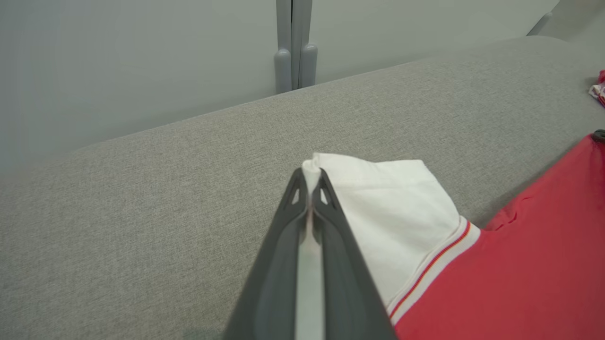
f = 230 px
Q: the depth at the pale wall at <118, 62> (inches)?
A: 16.0 inches
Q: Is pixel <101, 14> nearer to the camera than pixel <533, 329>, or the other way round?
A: Pixel <533, 329>
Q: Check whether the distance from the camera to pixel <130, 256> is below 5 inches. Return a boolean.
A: False
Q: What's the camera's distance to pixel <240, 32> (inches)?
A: 17.7 inches
